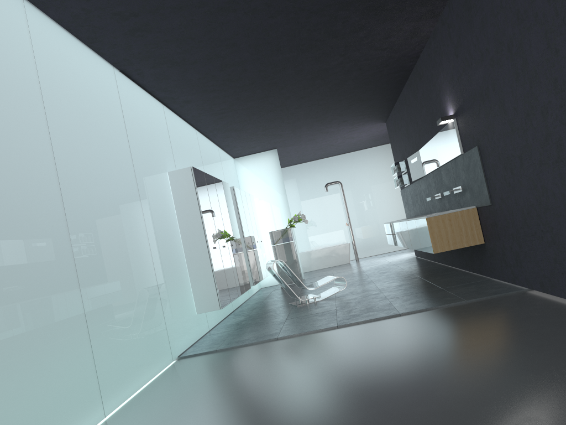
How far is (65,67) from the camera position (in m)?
4.91

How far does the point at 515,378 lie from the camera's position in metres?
3.17

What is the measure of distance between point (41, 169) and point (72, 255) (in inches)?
30.5

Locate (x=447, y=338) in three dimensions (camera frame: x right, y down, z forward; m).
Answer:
(1.50, 1.05, 4.46)

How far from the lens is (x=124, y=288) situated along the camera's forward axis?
16.9ft

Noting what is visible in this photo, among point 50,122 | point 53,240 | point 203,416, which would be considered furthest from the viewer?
point 50,122

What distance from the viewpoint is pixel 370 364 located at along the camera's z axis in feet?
13.7

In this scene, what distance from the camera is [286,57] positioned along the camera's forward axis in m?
7.17

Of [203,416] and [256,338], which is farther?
[256,338]

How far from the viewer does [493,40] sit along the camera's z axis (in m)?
5.29

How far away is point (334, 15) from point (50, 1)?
326cm

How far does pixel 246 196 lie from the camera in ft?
40.1

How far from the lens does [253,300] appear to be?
11179 mm

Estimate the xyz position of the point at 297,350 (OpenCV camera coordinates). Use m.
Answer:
(0.15, 1.37, 5.29)

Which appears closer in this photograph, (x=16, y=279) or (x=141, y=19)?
(x=16, y=279)

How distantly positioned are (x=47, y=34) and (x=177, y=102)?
11.4ft

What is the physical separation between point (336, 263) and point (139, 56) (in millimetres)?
11326

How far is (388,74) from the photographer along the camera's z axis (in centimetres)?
914

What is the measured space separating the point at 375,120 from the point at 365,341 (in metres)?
9.01

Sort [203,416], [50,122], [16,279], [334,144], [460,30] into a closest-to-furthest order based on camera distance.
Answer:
[16,279] < [203,416] < [50,122] < [460,30] < [334,144]

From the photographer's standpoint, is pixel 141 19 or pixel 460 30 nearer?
pixel 141 19

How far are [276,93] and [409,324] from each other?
5060 mm

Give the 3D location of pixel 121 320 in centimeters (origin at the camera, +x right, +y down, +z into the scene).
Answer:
(-162, 98, 492)
